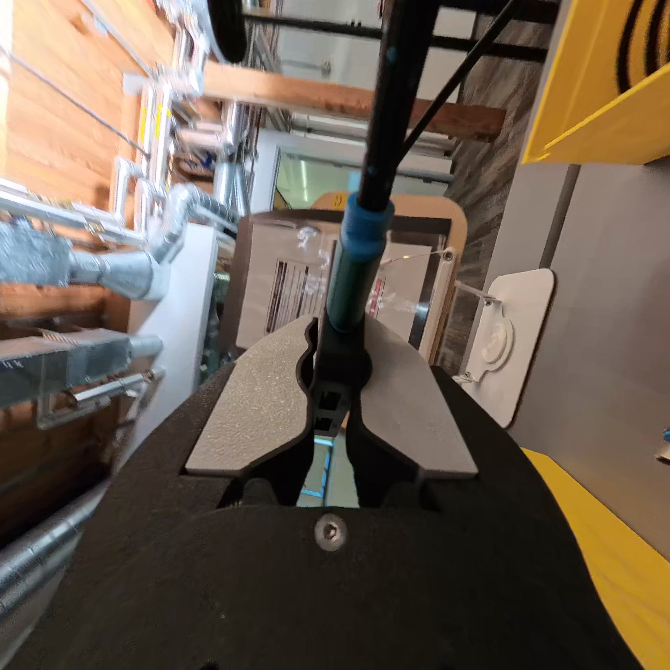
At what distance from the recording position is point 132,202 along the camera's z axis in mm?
2763

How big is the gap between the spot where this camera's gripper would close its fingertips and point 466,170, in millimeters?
3858

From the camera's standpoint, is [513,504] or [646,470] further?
[646,470]

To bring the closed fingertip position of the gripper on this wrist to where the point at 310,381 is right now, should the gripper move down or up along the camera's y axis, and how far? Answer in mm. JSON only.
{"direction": "down", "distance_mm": 26}

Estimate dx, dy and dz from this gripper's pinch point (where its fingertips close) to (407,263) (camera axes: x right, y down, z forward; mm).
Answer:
(97, -86, 229)

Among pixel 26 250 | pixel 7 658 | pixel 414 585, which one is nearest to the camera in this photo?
pixel 414 585

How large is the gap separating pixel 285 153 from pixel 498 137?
2.70m

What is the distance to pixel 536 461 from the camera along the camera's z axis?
10.95 inches

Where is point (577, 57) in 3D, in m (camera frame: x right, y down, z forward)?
(0.222, -0.254, 0.257)

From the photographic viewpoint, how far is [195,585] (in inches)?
1.69

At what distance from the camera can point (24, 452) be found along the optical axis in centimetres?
241.1

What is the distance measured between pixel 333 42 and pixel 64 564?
6964 mm

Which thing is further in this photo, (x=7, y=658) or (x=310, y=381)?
(x=7, y=658)

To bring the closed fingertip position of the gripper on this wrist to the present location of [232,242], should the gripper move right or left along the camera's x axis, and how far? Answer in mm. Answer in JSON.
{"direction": "left", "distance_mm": 1122}

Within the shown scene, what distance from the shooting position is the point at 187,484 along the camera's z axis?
0.06 m

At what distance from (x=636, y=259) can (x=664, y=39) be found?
7.27 inches

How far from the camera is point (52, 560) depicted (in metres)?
1.99

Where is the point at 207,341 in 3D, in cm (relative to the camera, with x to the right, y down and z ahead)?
(-167.8, 9.0, 369.9)

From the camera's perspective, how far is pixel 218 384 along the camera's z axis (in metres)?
0.09

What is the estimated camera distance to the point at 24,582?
1830 mm

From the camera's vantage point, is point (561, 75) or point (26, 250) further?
point (26, 250)

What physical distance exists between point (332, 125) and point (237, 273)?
466.5 centimetres

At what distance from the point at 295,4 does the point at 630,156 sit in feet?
20.17

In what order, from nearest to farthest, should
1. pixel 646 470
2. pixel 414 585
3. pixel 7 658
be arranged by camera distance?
1. pixel 414 585
2. pixel 646 470
3. pixel 7 658

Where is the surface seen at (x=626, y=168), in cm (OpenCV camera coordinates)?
(29.3, -16.7, 28.3)

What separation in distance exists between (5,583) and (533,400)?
9.936 ft

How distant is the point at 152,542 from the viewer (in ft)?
0.16
